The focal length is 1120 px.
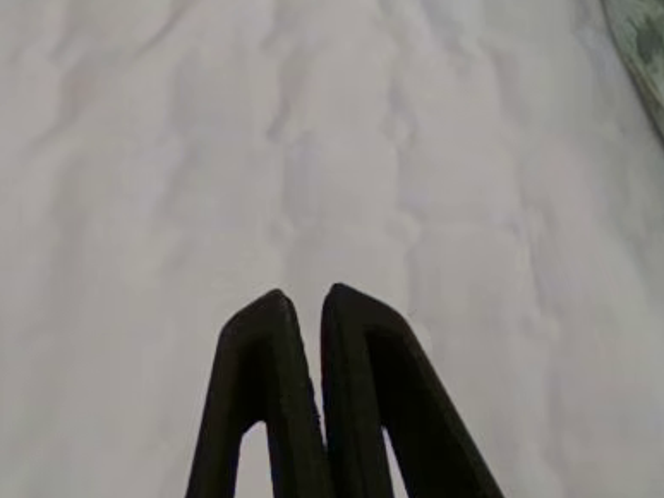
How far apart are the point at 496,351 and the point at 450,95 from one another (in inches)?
6.64

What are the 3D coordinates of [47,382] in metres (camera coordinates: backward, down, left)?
(-0.555, 0.068, 0.147)

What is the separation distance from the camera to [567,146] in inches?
25.51

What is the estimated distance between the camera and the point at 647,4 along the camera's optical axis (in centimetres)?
66.8

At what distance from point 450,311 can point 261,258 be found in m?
0.10

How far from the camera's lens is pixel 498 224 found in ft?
2.03

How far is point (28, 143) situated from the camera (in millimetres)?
639

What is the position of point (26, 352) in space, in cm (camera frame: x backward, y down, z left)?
(-56.4, 5.4, 16.0)

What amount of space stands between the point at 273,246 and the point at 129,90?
0.461 feet

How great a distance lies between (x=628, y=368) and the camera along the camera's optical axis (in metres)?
0.57

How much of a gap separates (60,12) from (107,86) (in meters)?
0.07

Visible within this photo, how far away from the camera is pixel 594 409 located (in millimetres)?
557

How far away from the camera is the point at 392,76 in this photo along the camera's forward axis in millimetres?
674

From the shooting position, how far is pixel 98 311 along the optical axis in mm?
579

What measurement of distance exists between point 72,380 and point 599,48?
364 millimetres

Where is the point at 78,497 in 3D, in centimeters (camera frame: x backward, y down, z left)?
(-52.1, 12.0, 12.4)

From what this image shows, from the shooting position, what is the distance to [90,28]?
692 millimetres
